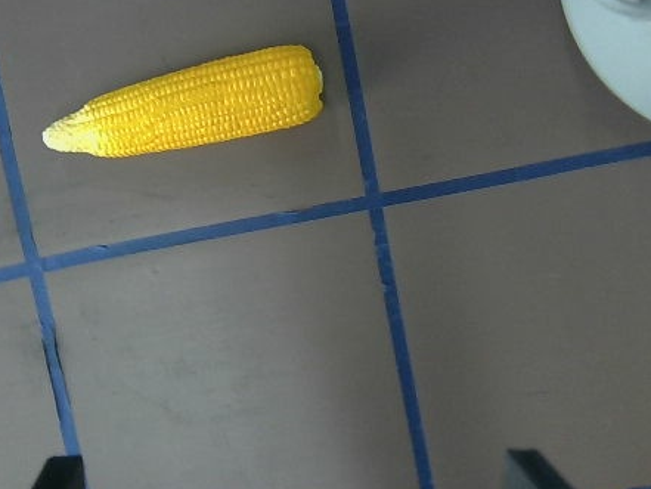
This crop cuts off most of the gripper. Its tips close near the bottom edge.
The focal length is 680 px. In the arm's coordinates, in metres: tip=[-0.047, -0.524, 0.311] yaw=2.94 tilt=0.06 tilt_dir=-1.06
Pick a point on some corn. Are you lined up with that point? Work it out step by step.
Corn: at (186, 102)
Where the gripper would land: (270, 278)
Gap right in the image ≈ -0.052 m
Gap up in the image ≈ 0.115 m
Image right, in the arm's axes = (cos(yaw), sin(yaw)) = (cos(2.94), sin(2.94)) = (-0.980, 0.200)
Image up, in the arm's axes = (-sin(yaw), cos(yaw)) = (-0.200, -0.980)
Move = gap right × image right + gap up × image up = -0.052 × (-0.980, 0.200) + 0.115 × (-0.200, -0.980) = (0.028, -0.123) m
New position = tip + move = (-0.047, -0.524) + (0.028, -0.123) = (-0.019, -0.647) m
Length of the move = √(0.028² + (-0.123)²) = 0.126 m
Lined up (within 0.02 m)? 0.126 ≥ 0.02, so no
